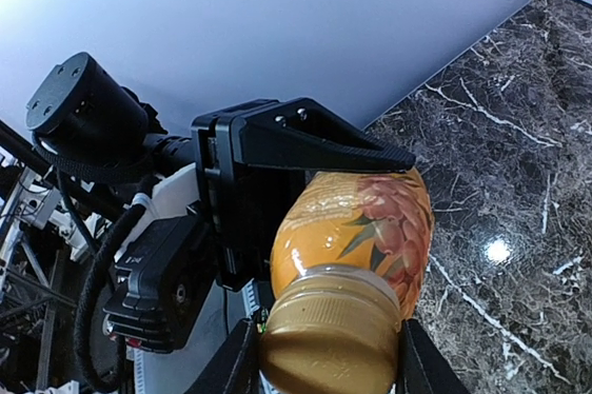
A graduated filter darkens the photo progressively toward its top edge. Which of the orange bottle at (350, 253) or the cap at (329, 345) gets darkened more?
the orange bottle
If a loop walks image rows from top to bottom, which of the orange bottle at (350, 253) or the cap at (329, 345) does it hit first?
the orange bottle
